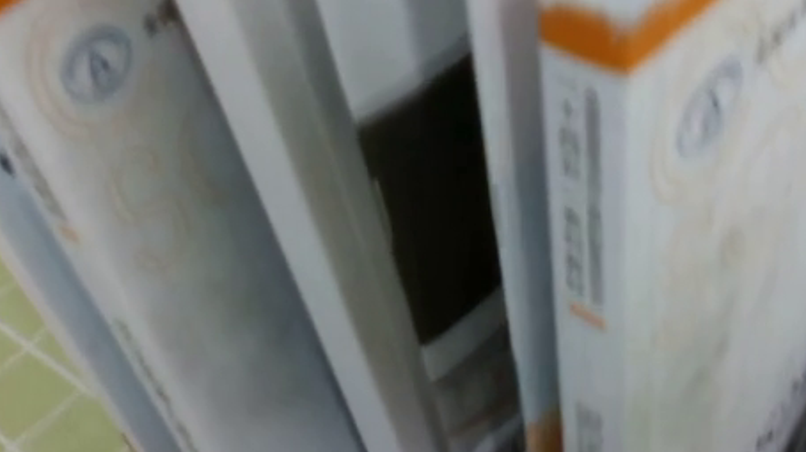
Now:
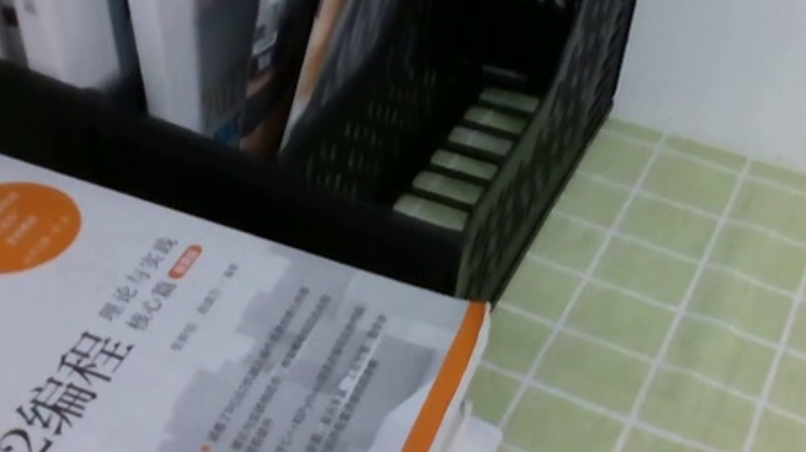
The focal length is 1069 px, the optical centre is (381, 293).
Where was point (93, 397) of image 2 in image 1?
out of view
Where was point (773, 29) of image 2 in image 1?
out of view
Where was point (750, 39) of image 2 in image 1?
out of view
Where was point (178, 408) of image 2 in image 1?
out of view
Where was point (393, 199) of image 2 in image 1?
out of view
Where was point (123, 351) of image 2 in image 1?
out of view
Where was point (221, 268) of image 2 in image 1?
out of view
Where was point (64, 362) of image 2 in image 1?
out of view
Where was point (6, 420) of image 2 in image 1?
out of view
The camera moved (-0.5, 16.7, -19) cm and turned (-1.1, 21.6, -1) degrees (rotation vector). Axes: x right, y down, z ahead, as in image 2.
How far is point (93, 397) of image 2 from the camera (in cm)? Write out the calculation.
Match in image 1: out of view, so can't triangulate
Estimated depth ≈ 33.5 cm
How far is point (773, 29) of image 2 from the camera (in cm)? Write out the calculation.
Match in image 1: out of view, so can't triangulate
Estimated depth ≈ 52.5 cm
